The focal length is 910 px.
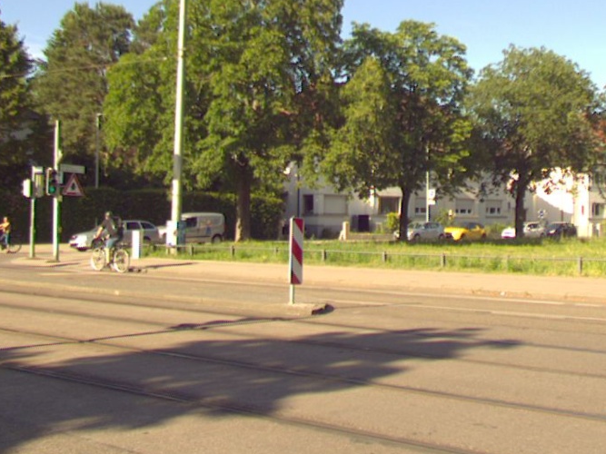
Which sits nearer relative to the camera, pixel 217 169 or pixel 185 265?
pixel 185 265

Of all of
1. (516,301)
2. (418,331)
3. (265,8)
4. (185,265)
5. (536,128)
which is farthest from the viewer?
(536,128)

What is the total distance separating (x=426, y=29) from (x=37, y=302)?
31669mm

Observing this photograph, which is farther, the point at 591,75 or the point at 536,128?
the point at 591,75

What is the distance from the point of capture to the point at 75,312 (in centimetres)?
1407

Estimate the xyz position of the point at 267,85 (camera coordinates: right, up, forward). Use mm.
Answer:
(-1396, 5455, 35816)

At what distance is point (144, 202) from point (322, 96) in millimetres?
19588

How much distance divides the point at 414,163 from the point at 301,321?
98.7 ft

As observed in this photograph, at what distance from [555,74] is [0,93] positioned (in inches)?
1196

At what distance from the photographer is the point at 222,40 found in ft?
111

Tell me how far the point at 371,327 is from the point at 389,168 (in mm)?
24920

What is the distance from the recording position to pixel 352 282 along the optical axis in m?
22.4

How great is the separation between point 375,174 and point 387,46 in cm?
615

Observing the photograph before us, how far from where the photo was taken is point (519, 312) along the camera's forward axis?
14.9 meters

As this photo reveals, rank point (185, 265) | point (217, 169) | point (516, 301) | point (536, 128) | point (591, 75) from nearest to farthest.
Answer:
point (516, 301) < point (185, 265) < point (217, 169) < point (536, 128) < point (591, 75)

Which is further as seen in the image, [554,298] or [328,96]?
[328,96]

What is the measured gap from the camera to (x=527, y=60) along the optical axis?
51.3 metres

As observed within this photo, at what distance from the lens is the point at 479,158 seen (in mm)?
45001

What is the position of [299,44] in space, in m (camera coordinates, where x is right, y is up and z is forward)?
(-0.17, 8.08, 40.92)

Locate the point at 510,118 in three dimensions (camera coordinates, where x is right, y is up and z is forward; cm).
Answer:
(1210, 616, 5212)

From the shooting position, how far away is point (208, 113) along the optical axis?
3686 centimetres

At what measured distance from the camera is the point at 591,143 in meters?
48.4

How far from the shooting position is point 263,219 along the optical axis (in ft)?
193
